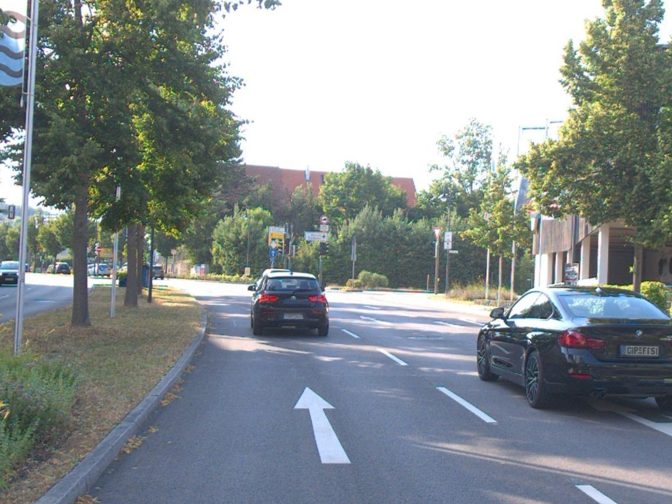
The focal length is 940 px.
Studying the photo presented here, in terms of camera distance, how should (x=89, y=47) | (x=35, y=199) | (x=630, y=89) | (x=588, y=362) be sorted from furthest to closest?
(x=630, y=89) > (x=89, y=47) > (x=35, y=199) > (x=588, y=362)

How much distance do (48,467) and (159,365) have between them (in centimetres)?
677

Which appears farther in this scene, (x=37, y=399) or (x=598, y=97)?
(x=598, y=97)

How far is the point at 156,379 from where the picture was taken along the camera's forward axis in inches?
471

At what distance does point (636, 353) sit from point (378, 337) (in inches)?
485

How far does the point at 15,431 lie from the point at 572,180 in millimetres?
20670

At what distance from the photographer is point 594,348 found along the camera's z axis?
32.1 feet

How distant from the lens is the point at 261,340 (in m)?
20.0

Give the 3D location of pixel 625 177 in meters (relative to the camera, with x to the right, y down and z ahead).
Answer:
(7.19, -1.76, 23.24)

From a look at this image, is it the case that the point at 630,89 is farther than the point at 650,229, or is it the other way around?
the point at 630,89

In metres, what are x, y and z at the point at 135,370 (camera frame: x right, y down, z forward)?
(-2.74, 1.55, 12.79)

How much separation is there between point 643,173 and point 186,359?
12.8m

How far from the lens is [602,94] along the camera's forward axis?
2426 centimetres

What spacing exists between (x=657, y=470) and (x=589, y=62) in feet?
59.4

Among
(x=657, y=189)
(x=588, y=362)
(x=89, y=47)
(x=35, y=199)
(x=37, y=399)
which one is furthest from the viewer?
(x=657, y=189)

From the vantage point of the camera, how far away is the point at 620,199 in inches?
996

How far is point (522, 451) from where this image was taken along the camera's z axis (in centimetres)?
815

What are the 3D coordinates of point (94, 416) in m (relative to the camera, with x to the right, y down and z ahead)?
(-2.28, 1.47, 8.83)

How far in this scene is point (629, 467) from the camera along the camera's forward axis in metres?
7.51

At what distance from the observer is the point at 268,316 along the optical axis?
69.0 feet

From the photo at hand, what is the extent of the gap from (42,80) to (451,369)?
355 inches

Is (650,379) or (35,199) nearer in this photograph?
(650,379)

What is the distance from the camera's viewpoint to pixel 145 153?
21493mm
